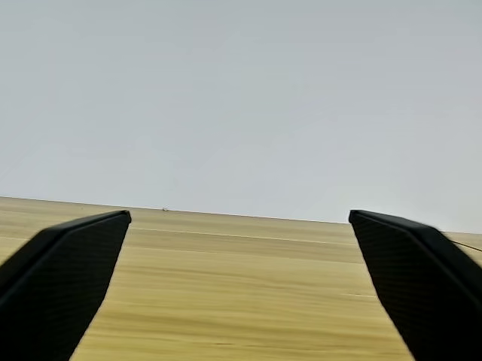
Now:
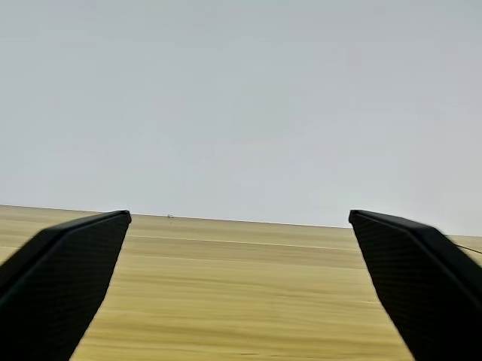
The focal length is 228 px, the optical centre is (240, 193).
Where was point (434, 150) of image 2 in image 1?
[432, 145]
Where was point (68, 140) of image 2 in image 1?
[63, 132]
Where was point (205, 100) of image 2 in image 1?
[200, 93]
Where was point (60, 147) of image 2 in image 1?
[56, 140]
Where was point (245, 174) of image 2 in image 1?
[240, 168]
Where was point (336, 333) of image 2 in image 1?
[317, 324]
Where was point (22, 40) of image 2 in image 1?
[18, 33]
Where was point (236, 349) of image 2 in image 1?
[214, 338]
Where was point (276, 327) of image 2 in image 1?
[256, 317]
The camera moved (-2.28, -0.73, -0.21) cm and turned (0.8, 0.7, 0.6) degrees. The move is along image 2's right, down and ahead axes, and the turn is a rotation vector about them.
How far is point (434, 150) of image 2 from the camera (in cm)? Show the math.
Match in image 1: (432, 145)
Lens distortion: small
With the camera's turn undone = (432, 145) rotated by (-0.8, -0.7, -0.6) degrees = (426, 147)
Disparity in x = 426 - 434 = -8 px, too small to triangulate
Depth ≈ 61.7 cm
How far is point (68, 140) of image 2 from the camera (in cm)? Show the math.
Match in image 1: (63, 132)
Lens distortion: small
With the camera's turn undone = (63, 132) rotated by (-0.8, -0.7, -0.6) degrees = (59, 137)
Disparity in x = 59 - 68 = -9 px, too small to triangulate
Depth ≈ 63.0 cm
